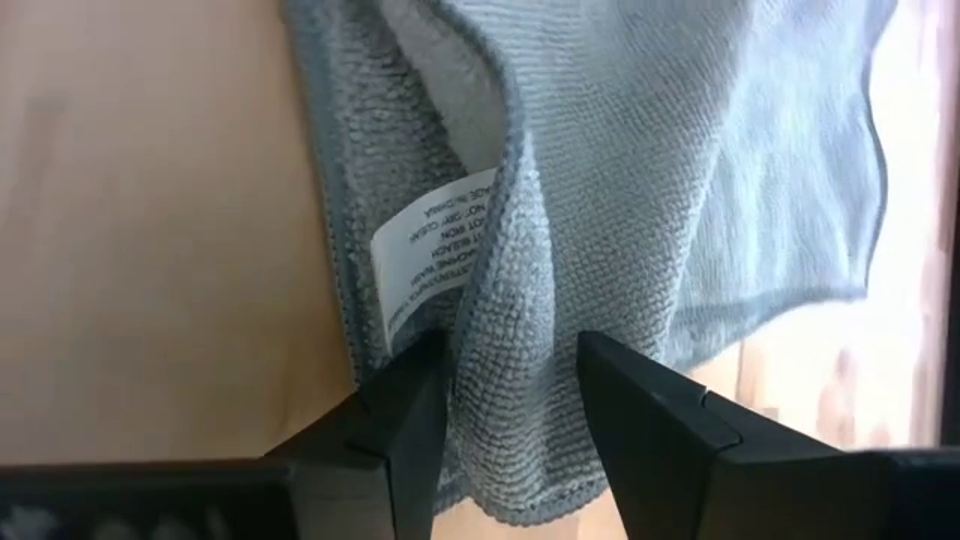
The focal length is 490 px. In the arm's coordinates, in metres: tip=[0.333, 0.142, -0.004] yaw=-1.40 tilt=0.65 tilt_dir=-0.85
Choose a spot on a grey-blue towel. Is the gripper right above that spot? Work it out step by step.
Grey-blue towel: pixel (518, 323)
Where the gripper would land: (527, 354)
Gap right in the picture ≈ -0.011 m
Gap up in the picture ≈ 0.009 m
Picture right, in the arm's axes = (cos(yaw), sin(yaw)) = (cos(-1.40), sin(-1.40)) = (0.170, -0.985)
Picture up, in the arm's axes = (-sin(yaw), cos(yaw)) = (0.985, 0.170)
Move = gap right × picture right + gap up × picture up = -0.011 × (0.170, -0.985) + 0.009 × (0.985, 0.170) = (0.007, 0.012) m
Target = tip + move = (0.333, 0.142) + (0.007, 0.012) = (0.340, 0.154) m
Length of the move = √(0.007² + 0.012²) = 0.014 m
Lined up (within 0.02 m)? 0.014 < 0.02, so yes
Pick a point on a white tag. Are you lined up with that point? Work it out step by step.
White tag: pixel (428, 246)
Where the gripper would land: (527, 354)
Gap right in the picture ≈ -0.023 m
Gap up in the picture ≈ 0.024 m
Picture right, in the arm's axes = (cos(yaw), sin(yaw)) = (cos(-1.40), sin(-1.40)) = (0.170, -0.985)
Picture up, in the arm's axes = (-sin(yaw), cos(yaw)) = (0.985, 0.170)
Move = gap right × picture right + gap up × picture up = -0.023 × (0.170, -0.985) + 0.024 × (0.985, 0.170) = (0.020, 0.027) m
Target = tip + move = (0.333, 0.142) + (0.020, 0.027) = (0.353, 0.169) m
Length of the move = √(0.020² + 0.027²) = 0.034 m
Lined up (within 0.02 m)? 0.034 ≥ 0.02, so no
